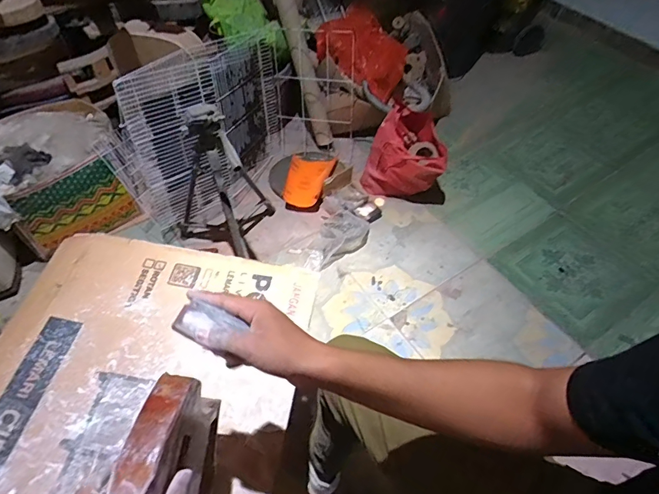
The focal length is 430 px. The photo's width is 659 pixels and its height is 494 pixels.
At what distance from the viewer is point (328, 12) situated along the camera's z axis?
1.77 metres

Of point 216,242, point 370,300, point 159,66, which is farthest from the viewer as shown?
point 216,242

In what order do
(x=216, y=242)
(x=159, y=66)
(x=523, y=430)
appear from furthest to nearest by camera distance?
(x=216, y=242), (x=159, y=66), (x=523, y=430)

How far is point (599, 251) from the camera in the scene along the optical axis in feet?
4.62

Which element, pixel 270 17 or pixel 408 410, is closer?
pixel 408 410

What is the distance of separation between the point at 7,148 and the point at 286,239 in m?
0.87

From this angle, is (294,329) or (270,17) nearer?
(294,329)

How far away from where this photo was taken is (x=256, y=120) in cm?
151.8

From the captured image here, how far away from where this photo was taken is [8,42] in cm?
125.5

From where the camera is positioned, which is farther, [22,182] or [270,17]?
[270,17]

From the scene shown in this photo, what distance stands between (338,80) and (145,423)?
1.38 meters

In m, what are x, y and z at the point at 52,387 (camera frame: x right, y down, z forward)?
(-0.456, 0.231, 0.708)

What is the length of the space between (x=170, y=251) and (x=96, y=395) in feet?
0.97

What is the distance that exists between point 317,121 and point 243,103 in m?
0.31

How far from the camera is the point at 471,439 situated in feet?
1.39

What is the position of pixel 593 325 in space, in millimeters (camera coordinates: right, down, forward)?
(773, 230, 1259)

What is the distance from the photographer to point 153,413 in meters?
0.41

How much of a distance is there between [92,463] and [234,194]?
973 millimetres

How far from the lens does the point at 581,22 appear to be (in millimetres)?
2146

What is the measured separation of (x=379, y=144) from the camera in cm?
145.0

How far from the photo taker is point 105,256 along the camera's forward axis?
86.2cm

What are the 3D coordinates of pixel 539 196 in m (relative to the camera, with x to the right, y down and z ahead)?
(0.749, -0.181, 1.534)

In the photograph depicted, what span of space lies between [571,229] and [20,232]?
1716 mm
